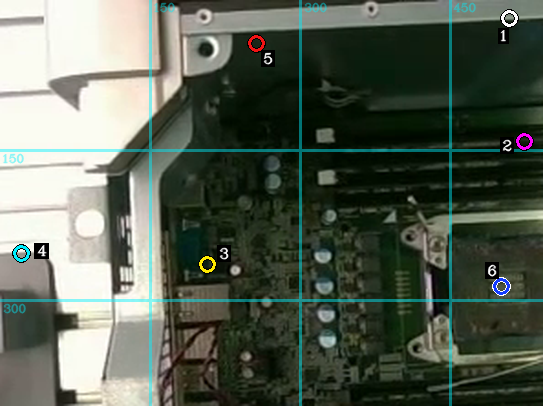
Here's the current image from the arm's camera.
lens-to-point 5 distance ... 235 mm
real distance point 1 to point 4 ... 271 mm
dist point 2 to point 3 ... 171 mm
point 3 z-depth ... 361 mm
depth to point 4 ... 382 mm
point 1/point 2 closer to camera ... Point 1
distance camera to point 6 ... 356 mm
